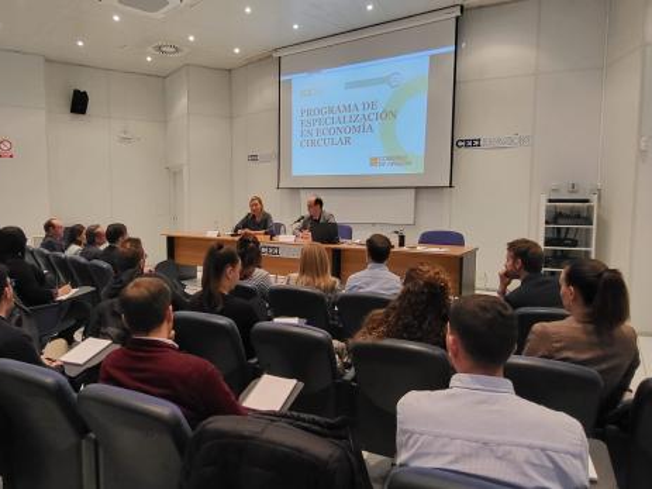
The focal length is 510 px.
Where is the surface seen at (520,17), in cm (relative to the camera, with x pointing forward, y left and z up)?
(715, -262, 308)

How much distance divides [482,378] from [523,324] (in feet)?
6.01

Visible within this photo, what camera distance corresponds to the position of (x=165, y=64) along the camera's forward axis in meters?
10.1

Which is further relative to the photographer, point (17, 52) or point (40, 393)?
point (17, 52)

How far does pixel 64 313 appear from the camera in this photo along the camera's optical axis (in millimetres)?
4421

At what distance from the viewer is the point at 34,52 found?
900 centimetres

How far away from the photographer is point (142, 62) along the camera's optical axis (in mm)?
9866

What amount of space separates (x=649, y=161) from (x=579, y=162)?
1.16 meters

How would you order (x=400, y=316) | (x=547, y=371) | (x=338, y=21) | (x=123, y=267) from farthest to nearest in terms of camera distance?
(x=338, y=21), (x=123, y=267), (x=400, y=316), (x=547, y=371)

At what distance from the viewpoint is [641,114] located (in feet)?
19.1

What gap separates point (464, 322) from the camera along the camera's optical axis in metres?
1.43

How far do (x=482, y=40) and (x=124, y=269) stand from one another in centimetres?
601

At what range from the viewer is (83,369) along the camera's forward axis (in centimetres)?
221

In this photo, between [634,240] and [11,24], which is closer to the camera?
[634,240]

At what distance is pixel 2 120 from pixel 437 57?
7533 mm

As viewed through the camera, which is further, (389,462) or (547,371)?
(389,462)

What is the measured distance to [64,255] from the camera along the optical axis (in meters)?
5.31

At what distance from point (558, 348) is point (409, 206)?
5.86 metres

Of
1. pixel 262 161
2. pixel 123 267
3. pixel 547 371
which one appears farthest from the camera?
pixel 262 161

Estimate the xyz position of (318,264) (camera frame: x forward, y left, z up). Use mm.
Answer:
(3947, 61, -151)

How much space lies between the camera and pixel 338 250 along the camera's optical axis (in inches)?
236

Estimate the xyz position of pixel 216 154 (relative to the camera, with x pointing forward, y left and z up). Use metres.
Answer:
(10.61, 2.32, 1.90)

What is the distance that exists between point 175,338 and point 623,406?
6.81 feet
